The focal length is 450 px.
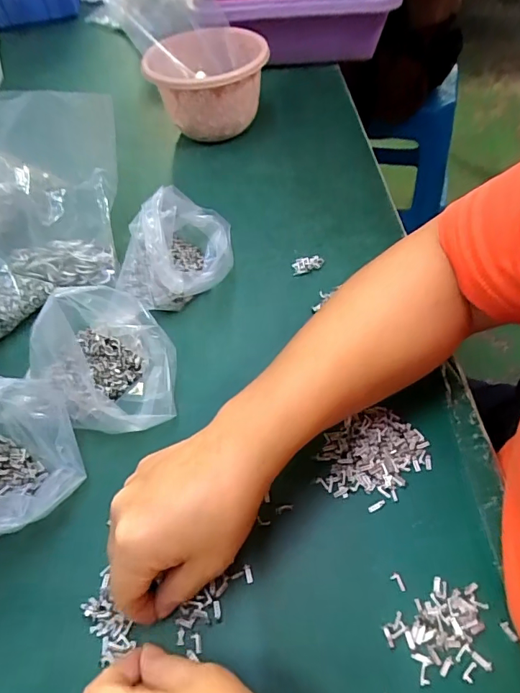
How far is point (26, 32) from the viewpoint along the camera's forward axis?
777 millimetres

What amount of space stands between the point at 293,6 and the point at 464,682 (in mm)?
684

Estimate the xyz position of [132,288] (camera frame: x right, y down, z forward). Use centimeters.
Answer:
(-12.1, -5.5, 43.1)

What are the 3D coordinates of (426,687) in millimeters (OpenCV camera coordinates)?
(88, 182, 236)

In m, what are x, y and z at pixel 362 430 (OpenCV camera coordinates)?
(0.072, 0.060, 0.317)

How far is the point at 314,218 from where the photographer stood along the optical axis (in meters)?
0.494

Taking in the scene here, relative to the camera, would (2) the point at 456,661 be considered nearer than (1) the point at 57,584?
Yes

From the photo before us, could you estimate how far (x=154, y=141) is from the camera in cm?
58.6

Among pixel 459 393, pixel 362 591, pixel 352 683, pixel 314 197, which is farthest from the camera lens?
pixel 314 197

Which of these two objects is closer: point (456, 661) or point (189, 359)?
point (456, 661)

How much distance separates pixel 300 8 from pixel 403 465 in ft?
1.850

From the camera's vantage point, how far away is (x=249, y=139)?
0.563m

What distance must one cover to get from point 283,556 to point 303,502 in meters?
0.037

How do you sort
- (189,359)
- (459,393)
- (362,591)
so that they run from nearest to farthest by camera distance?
(362,591), (459,393), (189,359)

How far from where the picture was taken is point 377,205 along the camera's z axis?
1.590 ft

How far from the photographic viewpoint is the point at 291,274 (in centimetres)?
43.7

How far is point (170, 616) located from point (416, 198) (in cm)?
119.4

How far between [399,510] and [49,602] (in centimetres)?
22.8

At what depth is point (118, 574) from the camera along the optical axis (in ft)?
0.740

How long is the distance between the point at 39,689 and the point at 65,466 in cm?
12.7

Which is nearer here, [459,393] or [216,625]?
[216,625]

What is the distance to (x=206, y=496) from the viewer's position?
0.230 m

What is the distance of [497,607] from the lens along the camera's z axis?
0.254 meters
